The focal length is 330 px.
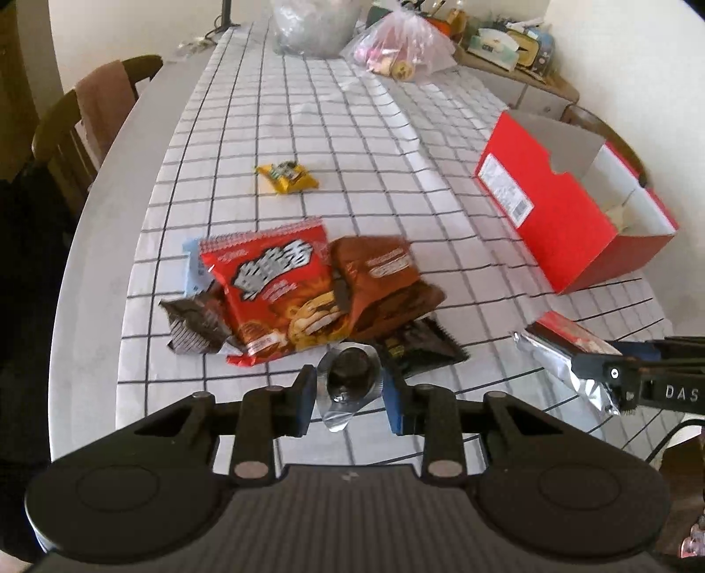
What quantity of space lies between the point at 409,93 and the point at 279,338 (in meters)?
0.555

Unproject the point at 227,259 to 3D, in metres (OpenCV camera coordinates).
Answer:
(-0.088, -0.025, 0.225)

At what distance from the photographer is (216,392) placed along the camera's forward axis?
0.210 meters

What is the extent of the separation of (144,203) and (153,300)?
12.9 cm

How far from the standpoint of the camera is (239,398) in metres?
0.210

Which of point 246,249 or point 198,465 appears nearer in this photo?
point 198,465

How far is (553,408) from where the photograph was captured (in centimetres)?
23.7

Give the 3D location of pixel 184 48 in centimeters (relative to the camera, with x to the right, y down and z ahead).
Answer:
(-42.4, -63.0, 59.1)

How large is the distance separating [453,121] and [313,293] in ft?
1.499

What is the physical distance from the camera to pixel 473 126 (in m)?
0.505

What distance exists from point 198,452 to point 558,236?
0.358 m

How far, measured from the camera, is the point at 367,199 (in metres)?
0.342

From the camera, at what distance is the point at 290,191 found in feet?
1.079

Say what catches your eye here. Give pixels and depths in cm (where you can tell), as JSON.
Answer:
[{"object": "dark striped packet", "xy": [191, 324], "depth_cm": 18.8}, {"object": "wooden chair", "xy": [59, 126]}, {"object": "black packet", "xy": [419, 347], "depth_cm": 21.8}, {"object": "small clear-wrapped chocolate snack", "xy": [350, 375]}, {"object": "brown bag", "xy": [383, 280], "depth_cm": 21.9}, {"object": "small yellow snack", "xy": [287, 177], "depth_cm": 31.1}]

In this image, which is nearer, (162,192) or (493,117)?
(162,192)

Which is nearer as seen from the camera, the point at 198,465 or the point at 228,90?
the point at 198,465

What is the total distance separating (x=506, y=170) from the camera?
0.346 m

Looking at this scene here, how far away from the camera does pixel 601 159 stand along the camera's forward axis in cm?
41.4
